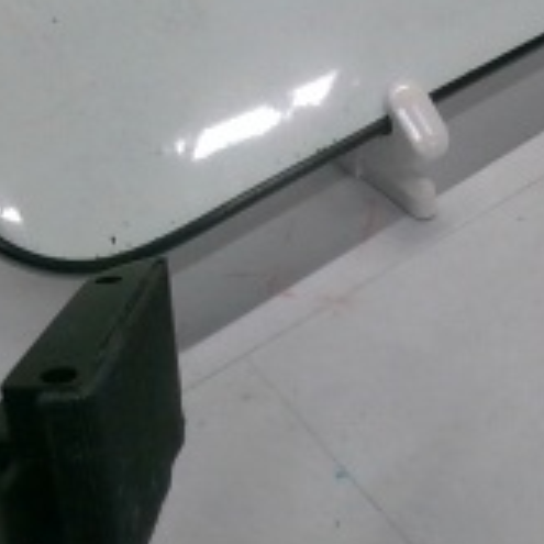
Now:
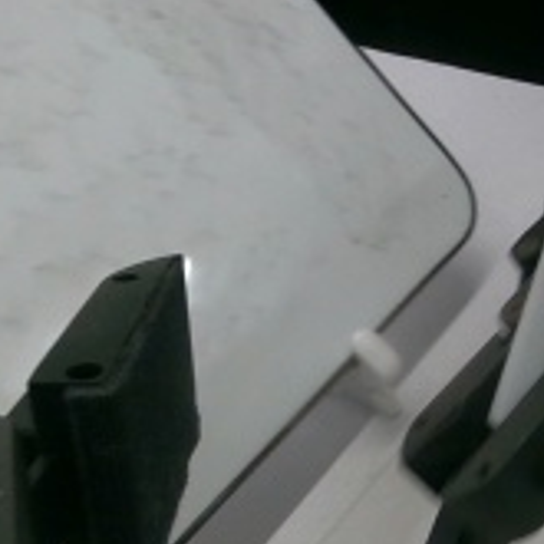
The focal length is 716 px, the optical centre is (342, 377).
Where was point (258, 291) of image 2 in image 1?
out of view
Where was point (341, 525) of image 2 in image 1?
out of view
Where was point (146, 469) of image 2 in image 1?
on the gripper
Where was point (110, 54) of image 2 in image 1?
out of view
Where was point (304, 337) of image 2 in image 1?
out of view
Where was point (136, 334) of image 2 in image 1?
on the gripper
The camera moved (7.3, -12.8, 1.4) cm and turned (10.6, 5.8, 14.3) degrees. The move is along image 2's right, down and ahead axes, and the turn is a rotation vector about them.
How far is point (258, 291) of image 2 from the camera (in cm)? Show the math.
Same point in image 1: out of view, so can't triangulate
Depth by eye ≈ 26.8 cm
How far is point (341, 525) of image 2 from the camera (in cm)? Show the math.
Same point in image 1: out of view, so can't triangulate
Depth by eye ≈ 26.1 cm
